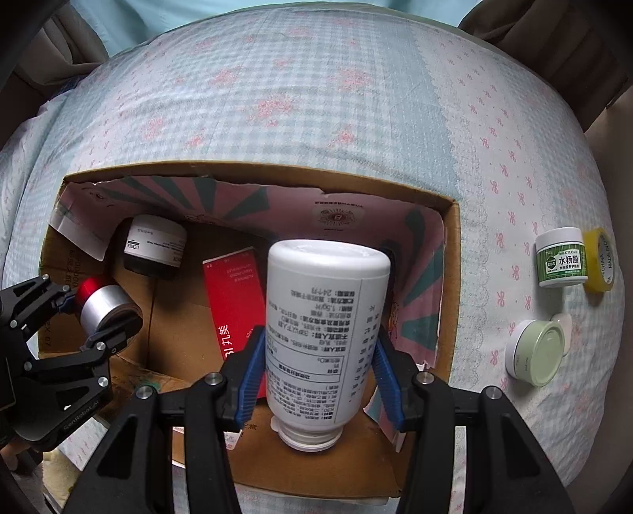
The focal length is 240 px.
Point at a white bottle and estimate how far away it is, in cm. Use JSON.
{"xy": [326, 290], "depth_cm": 7.5}
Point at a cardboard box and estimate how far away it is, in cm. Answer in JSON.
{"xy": [177, 345], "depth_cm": 19.1}
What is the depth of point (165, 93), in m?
0.233
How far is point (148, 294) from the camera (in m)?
0.197
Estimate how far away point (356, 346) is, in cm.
8.3
